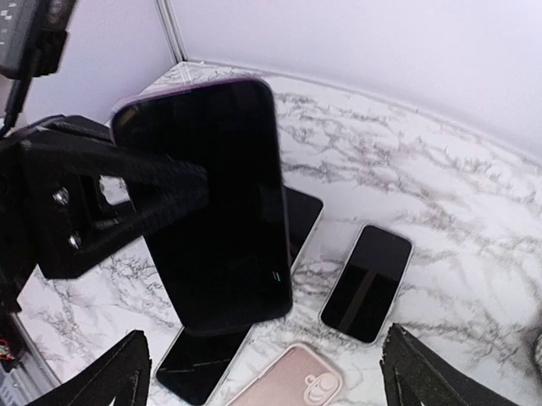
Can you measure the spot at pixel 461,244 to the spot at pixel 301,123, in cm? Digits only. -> 33.6
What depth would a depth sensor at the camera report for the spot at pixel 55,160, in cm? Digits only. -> 9.0
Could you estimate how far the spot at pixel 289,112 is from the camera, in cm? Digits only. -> 53.6
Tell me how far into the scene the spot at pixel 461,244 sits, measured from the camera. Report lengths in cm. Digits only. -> 33.8
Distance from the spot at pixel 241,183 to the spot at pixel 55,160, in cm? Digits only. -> 8.0
